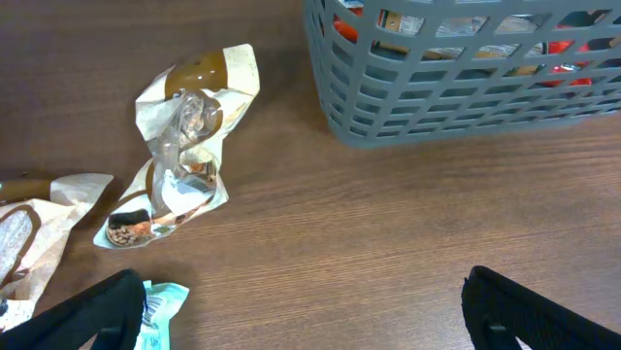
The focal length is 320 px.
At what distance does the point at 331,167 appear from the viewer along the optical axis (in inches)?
13.40

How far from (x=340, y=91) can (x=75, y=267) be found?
0.941 feet

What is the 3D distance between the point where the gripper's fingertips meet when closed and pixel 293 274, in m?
0.209

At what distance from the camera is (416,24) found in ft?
0.572

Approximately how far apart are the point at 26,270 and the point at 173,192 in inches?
5.73

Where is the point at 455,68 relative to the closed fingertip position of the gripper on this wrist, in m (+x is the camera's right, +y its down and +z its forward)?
(0.096, -0.104, 0.110)

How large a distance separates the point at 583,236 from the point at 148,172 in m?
0.444

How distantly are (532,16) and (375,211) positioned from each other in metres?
0.203

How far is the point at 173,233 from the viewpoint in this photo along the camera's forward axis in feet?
0.995

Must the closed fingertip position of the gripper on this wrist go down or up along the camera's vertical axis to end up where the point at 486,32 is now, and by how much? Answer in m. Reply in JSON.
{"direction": "up", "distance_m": 0.113}

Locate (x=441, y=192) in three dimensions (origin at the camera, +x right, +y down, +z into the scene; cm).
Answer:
(14.0, 1.8, 33.6)

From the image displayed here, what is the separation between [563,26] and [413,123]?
0.123m

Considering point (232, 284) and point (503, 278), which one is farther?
point (232, 284)

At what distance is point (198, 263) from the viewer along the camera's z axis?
294 mm

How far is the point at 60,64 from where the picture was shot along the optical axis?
37.5 centimetres

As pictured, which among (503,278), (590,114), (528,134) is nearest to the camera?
(503,278)

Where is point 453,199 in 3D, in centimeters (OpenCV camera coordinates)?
(15.1, 2.5, 33.3)

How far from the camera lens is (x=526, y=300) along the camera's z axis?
7.1 cm

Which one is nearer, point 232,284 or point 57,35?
point 232,284

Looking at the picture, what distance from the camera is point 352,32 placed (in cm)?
19.8

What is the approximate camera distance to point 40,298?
0.275 m

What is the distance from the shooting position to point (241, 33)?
40.9cm

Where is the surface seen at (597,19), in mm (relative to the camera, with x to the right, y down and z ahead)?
(165, -90, 180)

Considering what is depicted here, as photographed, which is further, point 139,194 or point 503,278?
point 139,194

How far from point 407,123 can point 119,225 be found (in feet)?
0.884

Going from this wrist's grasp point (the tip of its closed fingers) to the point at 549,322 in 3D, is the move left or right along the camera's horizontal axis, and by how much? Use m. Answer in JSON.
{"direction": "right", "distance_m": 0.050}

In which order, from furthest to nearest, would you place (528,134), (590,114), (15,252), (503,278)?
(528,134) > (590,114) > (15,252) > (503,278)
